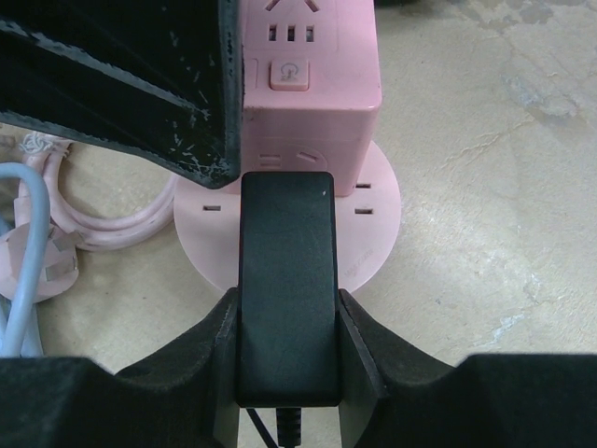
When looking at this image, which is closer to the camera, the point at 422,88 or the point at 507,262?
the point at 507,262

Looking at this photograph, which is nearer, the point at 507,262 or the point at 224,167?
the point at 224,167

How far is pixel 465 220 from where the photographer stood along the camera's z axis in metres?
0.217

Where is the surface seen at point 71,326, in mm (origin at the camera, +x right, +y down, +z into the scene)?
(-115, 52, 203)

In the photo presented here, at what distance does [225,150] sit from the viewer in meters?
0.115

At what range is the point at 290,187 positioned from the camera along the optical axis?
12.8 cm

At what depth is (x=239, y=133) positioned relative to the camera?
11.2 centimetres

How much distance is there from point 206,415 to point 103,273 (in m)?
0.158

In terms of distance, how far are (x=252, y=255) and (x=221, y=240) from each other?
5.3 cm

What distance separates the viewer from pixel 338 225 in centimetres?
17.3

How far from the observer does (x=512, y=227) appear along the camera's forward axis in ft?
0.710

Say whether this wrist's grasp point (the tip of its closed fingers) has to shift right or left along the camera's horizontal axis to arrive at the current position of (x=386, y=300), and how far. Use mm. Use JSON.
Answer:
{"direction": "right", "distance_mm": 48}

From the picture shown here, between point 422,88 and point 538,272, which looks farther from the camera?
point 422,88

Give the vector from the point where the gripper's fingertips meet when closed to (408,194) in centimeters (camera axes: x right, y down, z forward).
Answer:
(6.2, -4.4, 7.2)

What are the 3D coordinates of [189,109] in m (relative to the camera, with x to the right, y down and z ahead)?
(-0.027, -0.029, 0.102)

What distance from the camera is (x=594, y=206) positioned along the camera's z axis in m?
0.219

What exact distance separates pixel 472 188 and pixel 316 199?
13.0 centimetres

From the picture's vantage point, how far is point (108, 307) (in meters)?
0.205

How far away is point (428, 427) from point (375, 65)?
112mm

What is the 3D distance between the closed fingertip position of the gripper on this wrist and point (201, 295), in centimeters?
7.6

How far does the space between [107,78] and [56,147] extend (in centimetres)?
15.5

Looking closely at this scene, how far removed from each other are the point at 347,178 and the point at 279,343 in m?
0.074

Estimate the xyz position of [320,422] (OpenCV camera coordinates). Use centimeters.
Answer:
(1.1, 9.6, 19.4)

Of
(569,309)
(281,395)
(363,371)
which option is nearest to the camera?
(363,371)

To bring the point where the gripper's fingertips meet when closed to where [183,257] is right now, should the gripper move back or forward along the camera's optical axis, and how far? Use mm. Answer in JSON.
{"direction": "forward", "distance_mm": 64}

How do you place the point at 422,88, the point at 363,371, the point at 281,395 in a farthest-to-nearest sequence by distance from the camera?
the point at 422,88 > the point at 281,395 > the point at 363,371

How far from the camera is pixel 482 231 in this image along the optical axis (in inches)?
8.50
